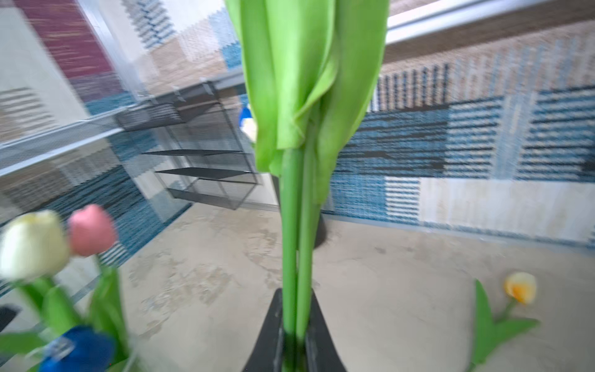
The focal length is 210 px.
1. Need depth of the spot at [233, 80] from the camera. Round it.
From the look of it, the spot at [233, 80] is 49cm from the camera.
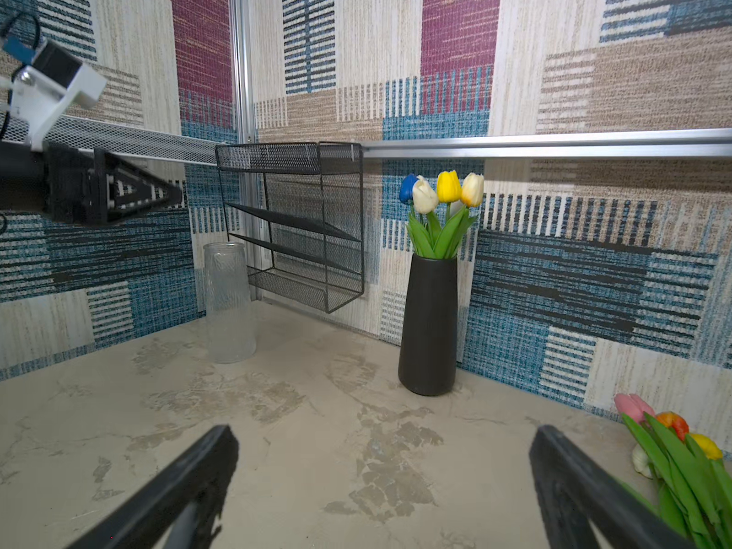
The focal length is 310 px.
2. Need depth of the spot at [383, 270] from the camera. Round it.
From the look of it, the spot at [383, 270] is 70cm from the camera.
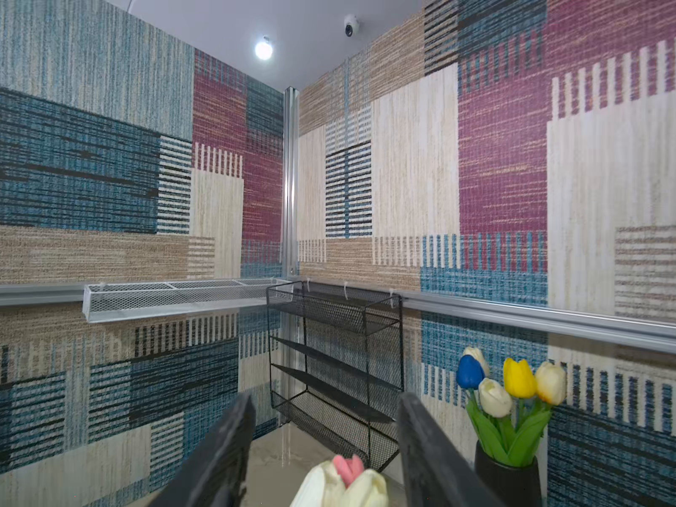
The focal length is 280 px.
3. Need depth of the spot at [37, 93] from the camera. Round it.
From the look of it, the spot at [37, 93] is 48cm from the camera.
